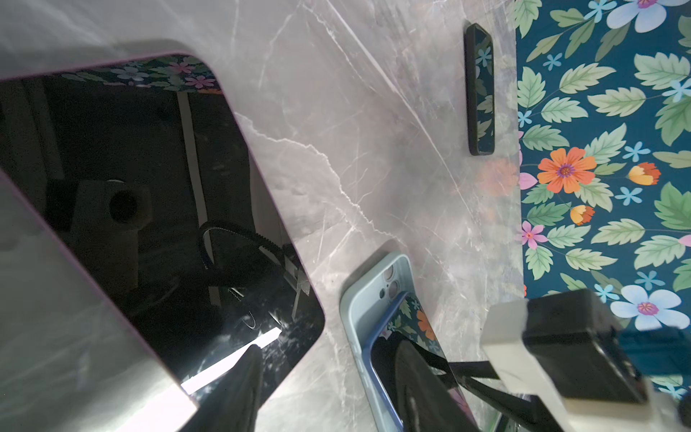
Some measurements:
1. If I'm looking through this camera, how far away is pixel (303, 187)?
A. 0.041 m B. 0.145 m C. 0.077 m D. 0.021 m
B
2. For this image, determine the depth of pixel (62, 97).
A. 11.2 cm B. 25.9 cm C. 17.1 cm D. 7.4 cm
D
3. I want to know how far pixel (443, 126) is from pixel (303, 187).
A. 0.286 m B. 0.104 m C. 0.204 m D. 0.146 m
C
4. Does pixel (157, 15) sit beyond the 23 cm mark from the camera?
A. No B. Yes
A
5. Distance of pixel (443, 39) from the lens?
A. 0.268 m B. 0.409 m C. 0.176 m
A
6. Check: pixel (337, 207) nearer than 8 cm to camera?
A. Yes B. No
B
